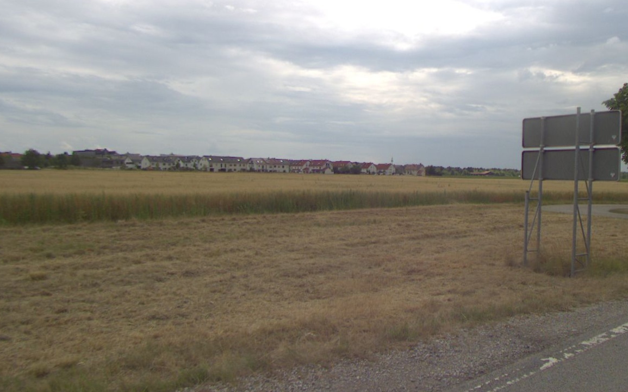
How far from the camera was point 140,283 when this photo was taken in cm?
844

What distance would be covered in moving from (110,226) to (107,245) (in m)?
3.61

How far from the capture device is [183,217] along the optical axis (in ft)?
61.7

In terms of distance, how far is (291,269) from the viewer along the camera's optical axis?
9636 mm

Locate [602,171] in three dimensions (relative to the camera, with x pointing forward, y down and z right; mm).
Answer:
(9435, -433, 5303)

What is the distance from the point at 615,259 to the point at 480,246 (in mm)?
3602

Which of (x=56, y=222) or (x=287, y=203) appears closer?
(x=56, y=222)

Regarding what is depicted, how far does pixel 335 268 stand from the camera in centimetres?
993

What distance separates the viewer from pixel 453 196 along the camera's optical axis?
3272cm

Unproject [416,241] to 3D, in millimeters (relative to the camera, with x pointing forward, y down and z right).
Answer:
(13730, 1130, 2666)

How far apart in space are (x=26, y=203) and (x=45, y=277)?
9757 millimetres

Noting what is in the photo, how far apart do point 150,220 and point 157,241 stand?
451 cm

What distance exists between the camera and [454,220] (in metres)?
19.2

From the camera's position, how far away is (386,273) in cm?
936

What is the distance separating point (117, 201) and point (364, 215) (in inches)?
361

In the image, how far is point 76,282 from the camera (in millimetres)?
8348

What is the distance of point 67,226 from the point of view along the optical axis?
15734 mm

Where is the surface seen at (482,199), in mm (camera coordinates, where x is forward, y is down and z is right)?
(34823, 246, 11180)

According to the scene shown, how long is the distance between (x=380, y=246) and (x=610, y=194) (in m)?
39.3

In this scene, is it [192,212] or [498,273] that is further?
[192,212]

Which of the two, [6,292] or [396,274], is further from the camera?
[396,274]

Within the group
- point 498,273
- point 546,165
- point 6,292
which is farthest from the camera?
point 546,165

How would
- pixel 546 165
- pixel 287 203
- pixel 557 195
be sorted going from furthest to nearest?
pixel 557 195 → pixel 287 203 → pixel 546 165
